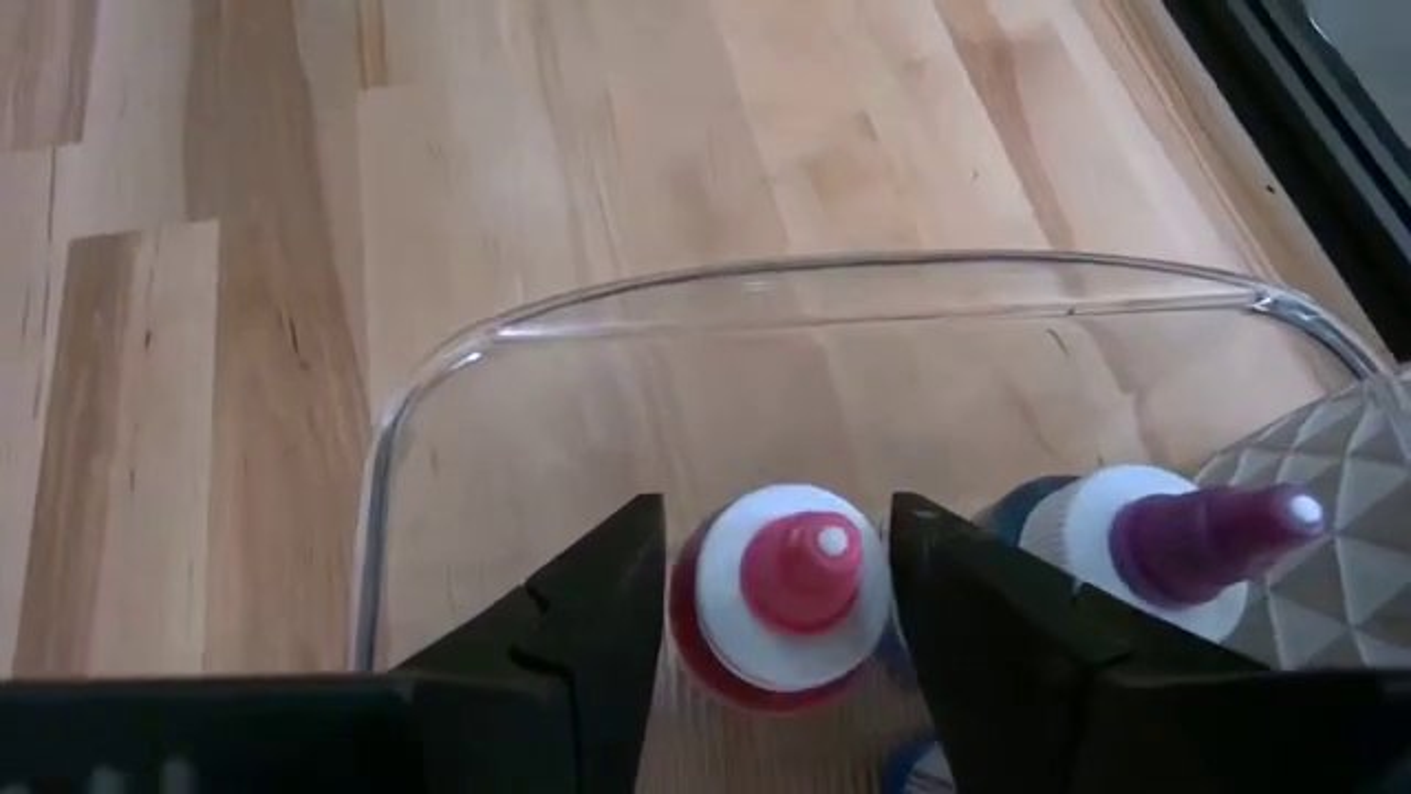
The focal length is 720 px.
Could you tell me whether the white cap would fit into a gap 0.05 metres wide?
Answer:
yep
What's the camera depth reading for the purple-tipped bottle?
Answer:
around 0.089 metres
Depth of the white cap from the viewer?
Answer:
around 0.091 metres
